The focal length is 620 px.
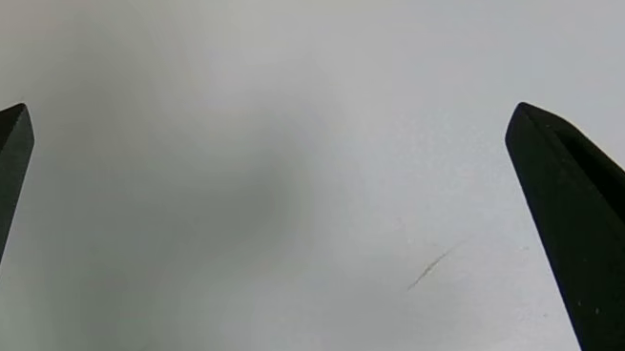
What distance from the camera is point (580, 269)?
108 mm

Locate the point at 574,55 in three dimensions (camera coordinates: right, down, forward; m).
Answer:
(0.114, -0.053, 0.292)

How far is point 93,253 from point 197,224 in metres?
0.051

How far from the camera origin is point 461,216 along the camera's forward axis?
0.930ft

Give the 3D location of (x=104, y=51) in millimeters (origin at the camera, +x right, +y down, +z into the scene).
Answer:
(-102, -60, 291)

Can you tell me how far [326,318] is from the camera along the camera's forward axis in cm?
27.8

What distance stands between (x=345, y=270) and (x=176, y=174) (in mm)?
88

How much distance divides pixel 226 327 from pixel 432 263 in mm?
94

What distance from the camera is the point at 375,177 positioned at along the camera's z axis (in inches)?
11.24

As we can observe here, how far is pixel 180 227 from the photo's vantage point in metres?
0.282

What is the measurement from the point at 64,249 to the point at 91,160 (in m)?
0.044

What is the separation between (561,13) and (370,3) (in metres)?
0.084

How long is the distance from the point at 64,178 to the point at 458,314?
188mm

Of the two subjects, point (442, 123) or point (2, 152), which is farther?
point (442, 123)

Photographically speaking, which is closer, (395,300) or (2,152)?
(2,152)

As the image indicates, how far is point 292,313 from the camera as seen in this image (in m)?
0.278

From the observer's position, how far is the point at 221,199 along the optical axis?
0.284 metres

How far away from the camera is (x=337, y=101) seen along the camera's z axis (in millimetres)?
290

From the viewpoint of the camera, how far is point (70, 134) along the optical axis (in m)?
0.286

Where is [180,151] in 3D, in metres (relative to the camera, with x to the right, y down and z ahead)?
(-0.062, -0.011, 0.286)
